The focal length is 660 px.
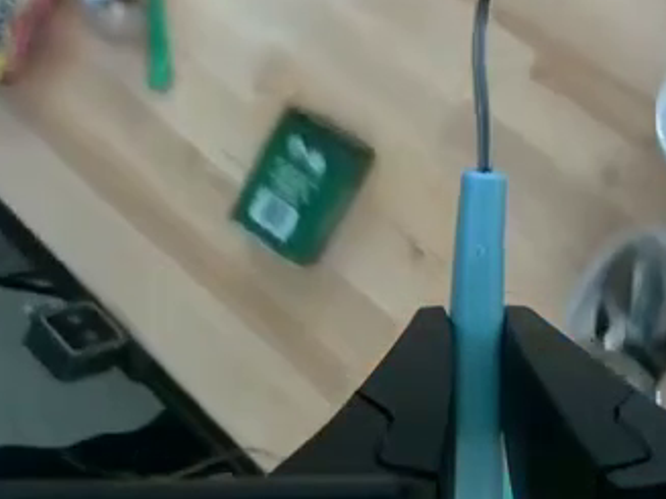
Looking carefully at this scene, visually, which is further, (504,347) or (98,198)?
(98,198)

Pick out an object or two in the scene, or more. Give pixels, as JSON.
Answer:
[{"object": "blue-handled utensil", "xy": [475, 176]}]

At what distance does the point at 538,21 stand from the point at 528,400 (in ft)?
1.056

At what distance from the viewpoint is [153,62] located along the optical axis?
1.575 ft

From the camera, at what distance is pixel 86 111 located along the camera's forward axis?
1.682ft

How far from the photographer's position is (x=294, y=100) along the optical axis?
0.431 m

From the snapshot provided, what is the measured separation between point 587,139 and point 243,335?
0.835 feet

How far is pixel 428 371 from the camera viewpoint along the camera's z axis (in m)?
0.081

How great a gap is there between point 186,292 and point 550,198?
258 millimetres

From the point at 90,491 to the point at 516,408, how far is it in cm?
6.6

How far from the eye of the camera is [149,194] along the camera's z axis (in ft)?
1.602

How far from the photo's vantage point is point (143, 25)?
0.483m

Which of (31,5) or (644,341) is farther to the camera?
(31,5)

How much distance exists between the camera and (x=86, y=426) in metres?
1.636

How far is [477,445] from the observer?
0.301 ft

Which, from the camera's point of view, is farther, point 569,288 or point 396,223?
point 396,223

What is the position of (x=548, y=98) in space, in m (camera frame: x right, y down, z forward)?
(0.121, -0.084, 0.356)

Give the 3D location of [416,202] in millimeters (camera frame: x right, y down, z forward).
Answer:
(51, -28, 396)
